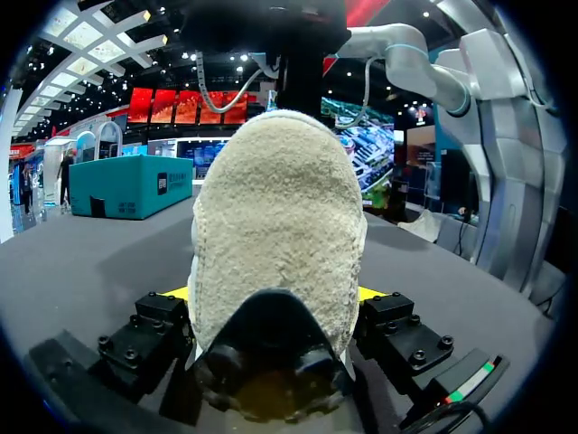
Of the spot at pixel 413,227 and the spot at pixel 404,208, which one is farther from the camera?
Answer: The spot at pixel 404,208
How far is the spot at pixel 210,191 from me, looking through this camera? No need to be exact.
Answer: 7 centimeters
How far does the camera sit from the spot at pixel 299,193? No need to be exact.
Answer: 7 centimeters
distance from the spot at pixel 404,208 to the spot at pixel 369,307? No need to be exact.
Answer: 481 centimeters
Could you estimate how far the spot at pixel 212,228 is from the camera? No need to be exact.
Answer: 7 centimeters
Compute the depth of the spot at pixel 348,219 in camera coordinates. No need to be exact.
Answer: 8 centimeters
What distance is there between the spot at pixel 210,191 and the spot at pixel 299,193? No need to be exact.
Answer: 3 centimeters
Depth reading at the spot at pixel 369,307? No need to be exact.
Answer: 7 centimeters
